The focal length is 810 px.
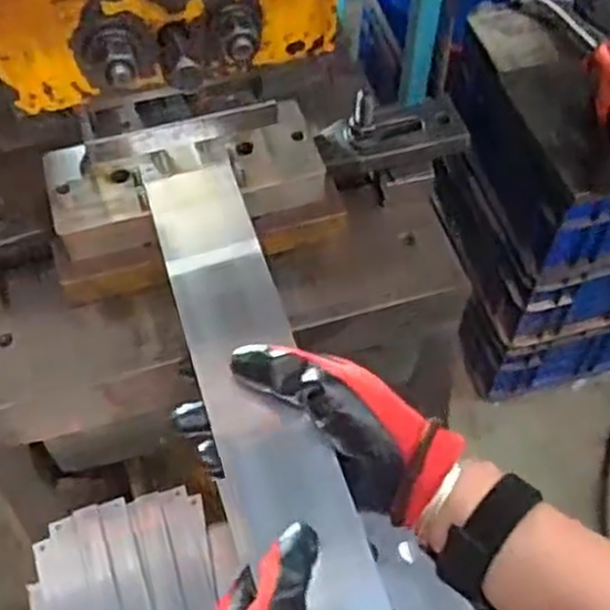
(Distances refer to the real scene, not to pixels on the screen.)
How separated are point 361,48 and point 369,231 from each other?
913 millimetres

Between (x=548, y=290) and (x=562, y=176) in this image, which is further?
(x=548, y=290)

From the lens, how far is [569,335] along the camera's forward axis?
3.872 feet

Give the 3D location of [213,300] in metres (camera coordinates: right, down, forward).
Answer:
(-0.057, -0.003, 0.507)

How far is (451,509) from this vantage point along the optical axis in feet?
1.362

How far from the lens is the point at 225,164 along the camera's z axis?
1.833 ft

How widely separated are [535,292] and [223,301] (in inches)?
25.94

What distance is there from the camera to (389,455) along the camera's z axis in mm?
430

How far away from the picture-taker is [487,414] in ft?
4.230

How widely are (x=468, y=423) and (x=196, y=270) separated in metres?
0.860

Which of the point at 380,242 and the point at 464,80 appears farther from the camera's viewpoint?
the point at 464,80

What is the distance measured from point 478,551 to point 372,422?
0.279ft

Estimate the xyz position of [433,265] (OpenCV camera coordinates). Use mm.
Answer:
(96, -29, 607)

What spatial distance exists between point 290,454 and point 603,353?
938 mm

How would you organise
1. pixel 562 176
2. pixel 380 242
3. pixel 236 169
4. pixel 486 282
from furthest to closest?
pixel 486 282
pixel 562 176
pixel 380 242
pixel 236 169

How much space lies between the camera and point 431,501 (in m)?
0.420

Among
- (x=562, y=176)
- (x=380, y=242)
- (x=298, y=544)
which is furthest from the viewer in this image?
(x=562, y=176)

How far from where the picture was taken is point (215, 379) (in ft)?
1.553

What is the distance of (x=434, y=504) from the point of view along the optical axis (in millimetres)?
419

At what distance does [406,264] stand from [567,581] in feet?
0.937

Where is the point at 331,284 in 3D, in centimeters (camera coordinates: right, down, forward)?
(2.0, -1.6, 61.9)

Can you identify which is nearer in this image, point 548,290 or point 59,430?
point 59,430

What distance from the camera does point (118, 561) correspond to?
0.617m
